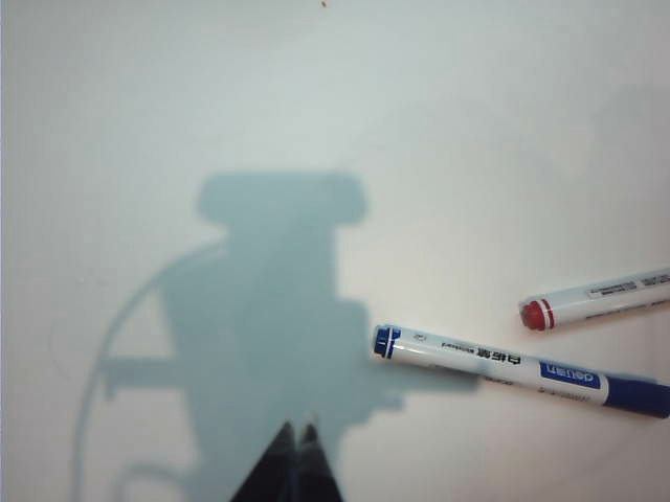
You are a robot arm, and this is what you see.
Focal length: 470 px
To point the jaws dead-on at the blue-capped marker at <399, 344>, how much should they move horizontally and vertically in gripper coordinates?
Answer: It's 3.5 centimetres to the right and 7.3 centimetres down in the gripper's frame.
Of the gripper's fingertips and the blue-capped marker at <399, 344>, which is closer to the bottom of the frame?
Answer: The gripper's fingertips are closer to the bottom edge than the blue-capped marker at <399, 344>.
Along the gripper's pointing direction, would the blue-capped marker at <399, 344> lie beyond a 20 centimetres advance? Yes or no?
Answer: no
